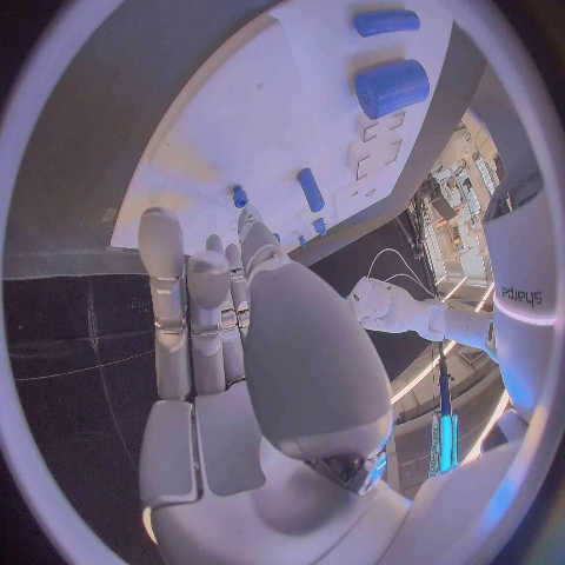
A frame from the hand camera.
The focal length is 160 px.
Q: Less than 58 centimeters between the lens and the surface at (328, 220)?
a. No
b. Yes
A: b
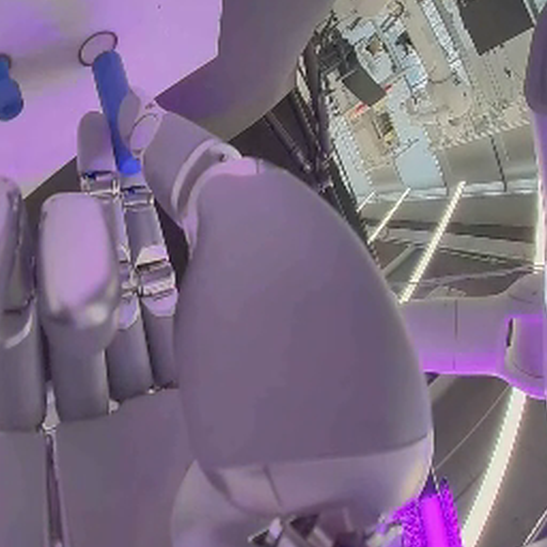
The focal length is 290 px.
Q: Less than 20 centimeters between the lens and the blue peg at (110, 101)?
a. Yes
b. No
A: a
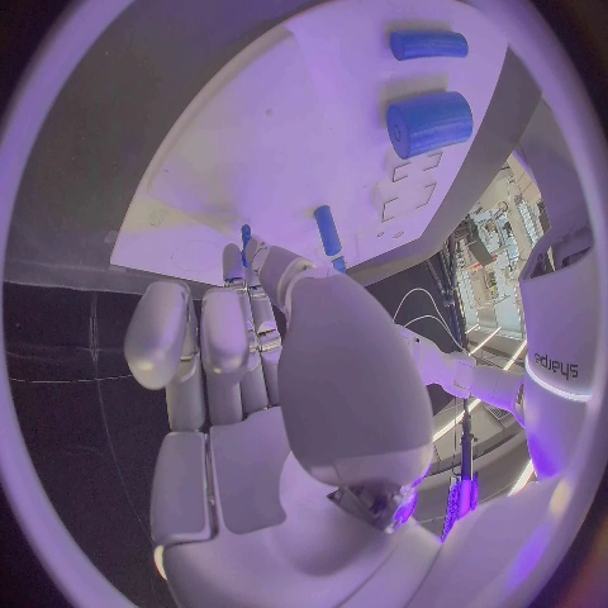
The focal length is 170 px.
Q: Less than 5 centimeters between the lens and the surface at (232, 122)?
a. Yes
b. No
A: b
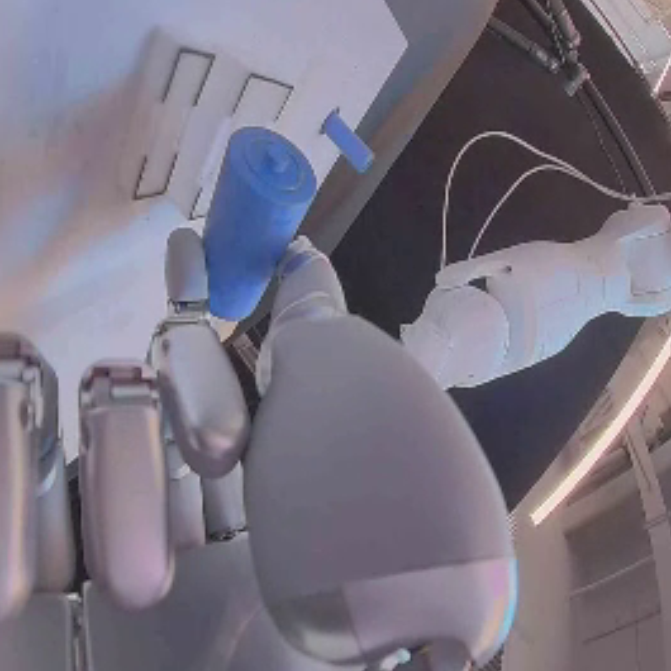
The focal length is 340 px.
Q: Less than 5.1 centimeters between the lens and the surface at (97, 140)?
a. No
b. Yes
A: a
